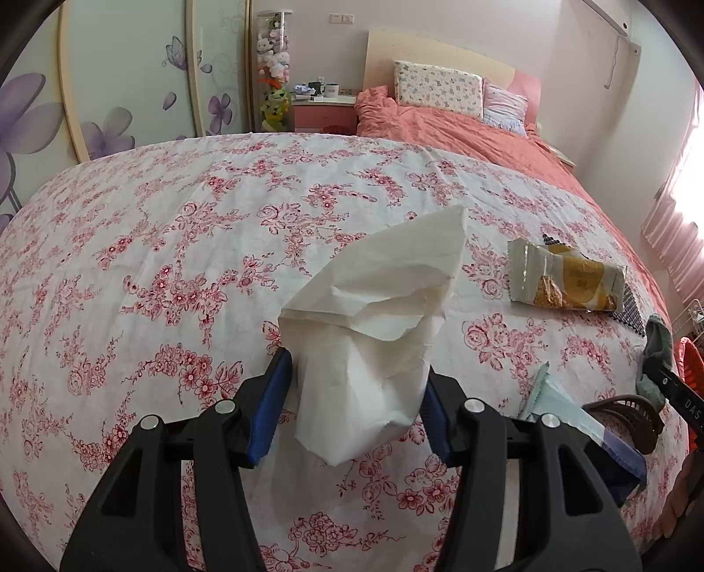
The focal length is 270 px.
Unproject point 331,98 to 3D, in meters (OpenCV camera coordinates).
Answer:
(-0.135, -1.294, 1.538)

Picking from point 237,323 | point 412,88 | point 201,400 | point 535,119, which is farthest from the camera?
point 535,119

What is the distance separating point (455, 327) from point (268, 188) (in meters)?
0.19

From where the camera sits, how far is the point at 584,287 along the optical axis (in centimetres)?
15.7

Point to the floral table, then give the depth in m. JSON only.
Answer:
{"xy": [176, 247], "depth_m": 0.168}

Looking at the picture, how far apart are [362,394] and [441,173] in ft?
0.88

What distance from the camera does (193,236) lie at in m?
0.18

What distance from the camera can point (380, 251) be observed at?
0.10 metres

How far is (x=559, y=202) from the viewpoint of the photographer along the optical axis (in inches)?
11.55

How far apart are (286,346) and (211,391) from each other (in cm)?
4.5

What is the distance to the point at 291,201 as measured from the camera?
0.689 feet

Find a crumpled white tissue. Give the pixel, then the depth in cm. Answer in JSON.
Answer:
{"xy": [379, 317], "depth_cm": 9.6}

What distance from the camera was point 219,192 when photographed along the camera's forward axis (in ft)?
0.71

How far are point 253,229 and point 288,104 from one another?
1.95 meters

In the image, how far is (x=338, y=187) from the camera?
23.0 cm

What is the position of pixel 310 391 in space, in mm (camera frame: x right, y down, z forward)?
(-14, 37, 90)

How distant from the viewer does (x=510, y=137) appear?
1405mm

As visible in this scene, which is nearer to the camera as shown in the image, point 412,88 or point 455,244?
point 455,244

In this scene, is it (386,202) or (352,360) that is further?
(386,202)
